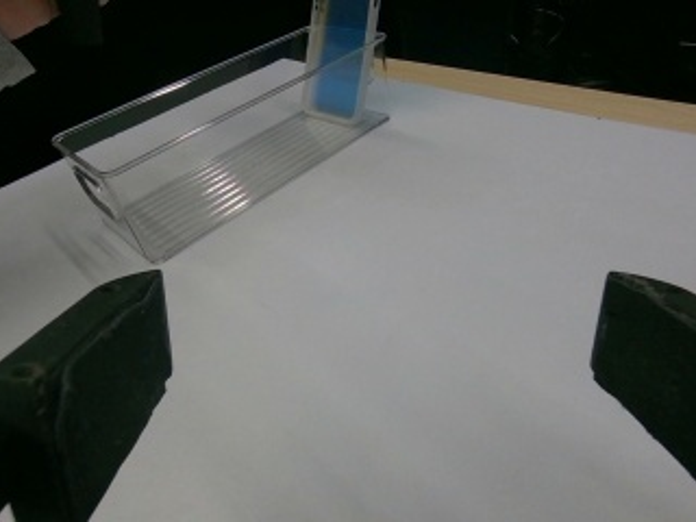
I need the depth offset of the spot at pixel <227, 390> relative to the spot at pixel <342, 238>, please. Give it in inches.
roughly -3.1 in
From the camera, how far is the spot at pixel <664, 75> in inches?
roughly 57.9 in
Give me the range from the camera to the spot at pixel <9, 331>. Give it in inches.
roughly 11.4 in
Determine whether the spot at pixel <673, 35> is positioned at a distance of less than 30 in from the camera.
no
